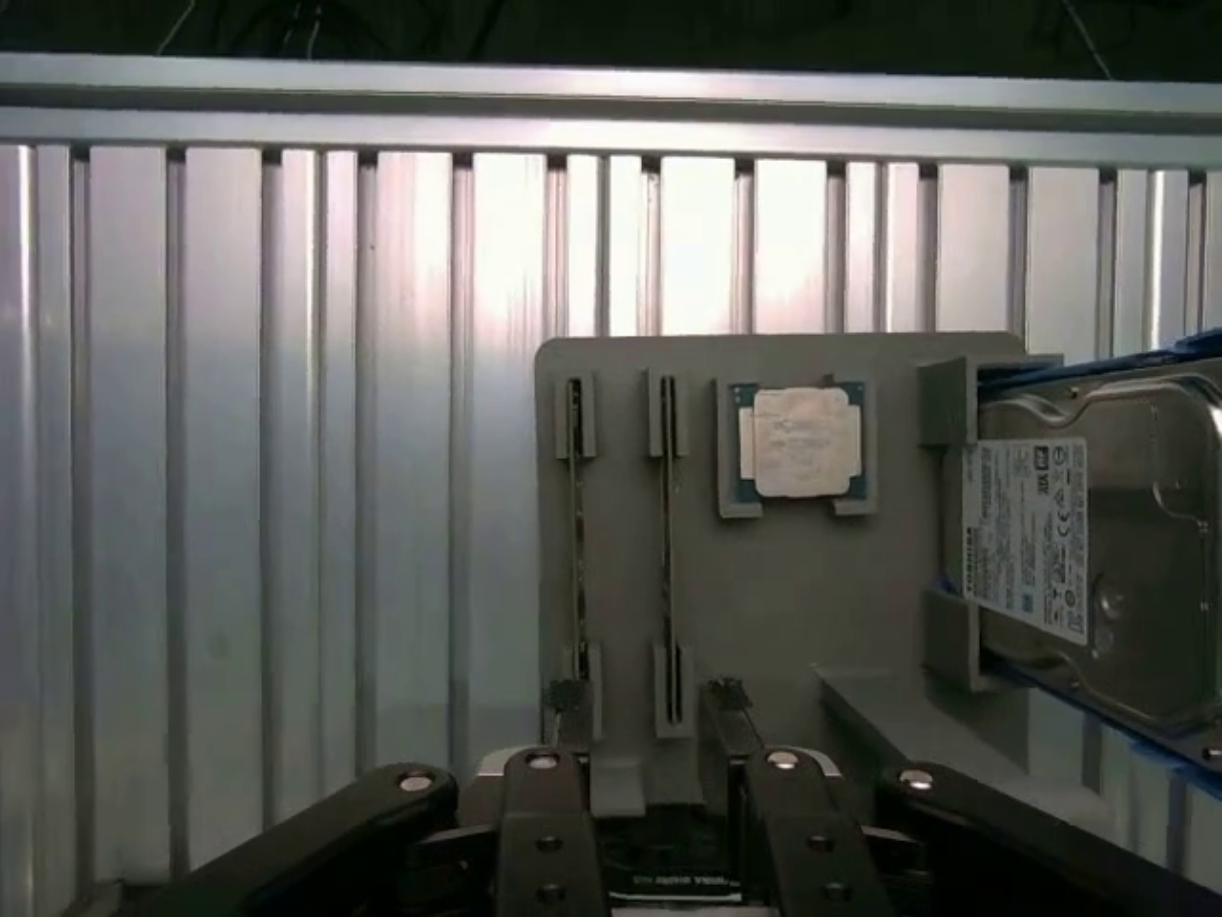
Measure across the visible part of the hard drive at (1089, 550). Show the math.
Physical span ≈ 10.2 cm
Endpoints: (1089, 367), (1089, 707)
Apparent span = 707 - 367 = 340 px
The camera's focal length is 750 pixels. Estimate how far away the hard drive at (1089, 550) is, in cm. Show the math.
Depth = focal length · physical span / apparent span = 750 · 10.2 / 340 = 22.5 cm
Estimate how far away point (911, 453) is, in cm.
31.3
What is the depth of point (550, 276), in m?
0.318
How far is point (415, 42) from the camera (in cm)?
111.3
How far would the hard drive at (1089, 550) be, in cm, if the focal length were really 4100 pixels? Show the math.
Depth = focal length · physical span / apparent span = 4100 · 10.2 / 340 = 123.0 cm
